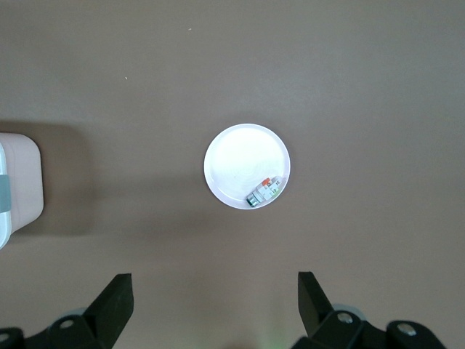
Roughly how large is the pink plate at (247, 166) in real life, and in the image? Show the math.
Physical span ≈ 18.5 cm
Edges: (216, 197), (277, 136)
Span in the image = √((277 − 216)² + (197 − 136)²) = 86 px
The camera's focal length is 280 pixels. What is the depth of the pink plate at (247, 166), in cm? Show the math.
Depth = focal length × physical span / span in the image = 280 × 18.5 / 86 = 60.2 cm
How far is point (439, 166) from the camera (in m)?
0.61
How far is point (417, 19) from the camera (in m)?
0.57
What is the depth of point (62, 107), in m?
0.60
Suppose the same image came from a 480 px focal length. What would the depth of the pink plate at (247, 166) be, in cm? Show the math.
Depth = focal length × physical span / span in the image = 480 × 18.5 / 86 = 103.3 cm
